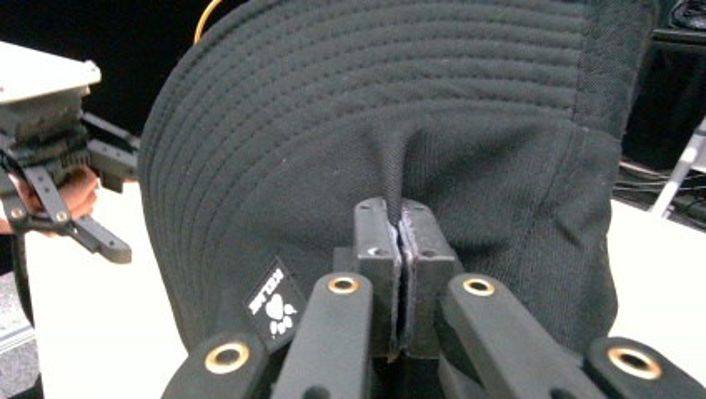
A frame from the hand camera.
The scene depth at the surface at 462,102 is 11.1cm.
Comparing how far the surface at 630,251 and the surface at 188,35 are from the camera, the nearer is the surface at 630,251.
Of the surface at 222,250 and the surface at 130,153, the one in front from the camera's view is the surface at 222,250.
